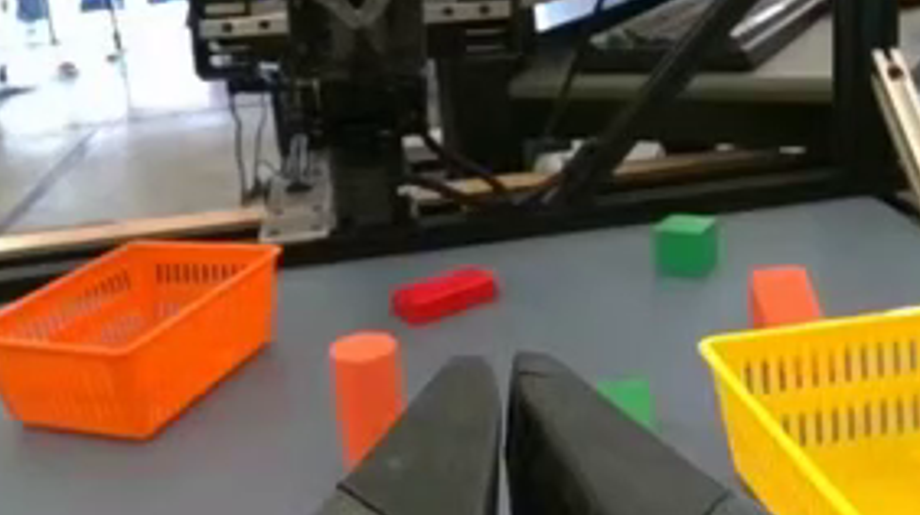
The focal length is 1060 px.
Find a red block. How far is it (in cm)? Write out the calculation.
Pixel: (442, 294)
Edges: (397, 311), (493, 279)
Span in the image = sqrt((493 - 397)**2 + (311 - 279)**2) = 101 px
True span ~ 6.4 cm
Depth = focal length * true span / span in the image = 1060 * 6.4 / 101 = 67.2 cm
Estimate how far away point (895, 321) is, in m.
0.434
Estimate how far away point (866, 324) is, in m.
0.434
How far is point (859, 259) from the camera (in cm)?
64.5
